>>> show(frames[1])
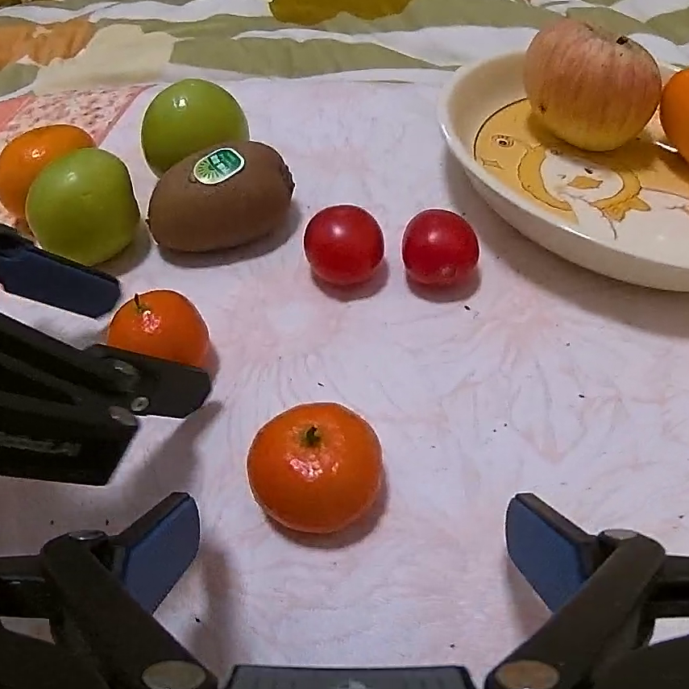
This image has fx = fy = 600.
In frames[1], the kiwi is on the left.
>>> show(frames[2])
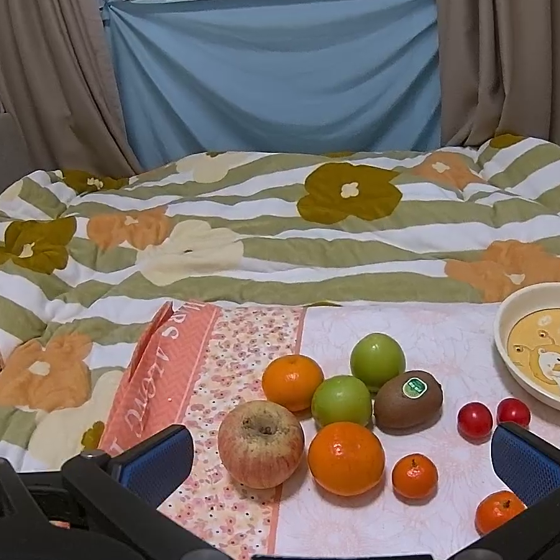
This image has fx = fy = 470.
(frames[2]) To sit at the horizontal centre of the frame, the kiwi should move left.
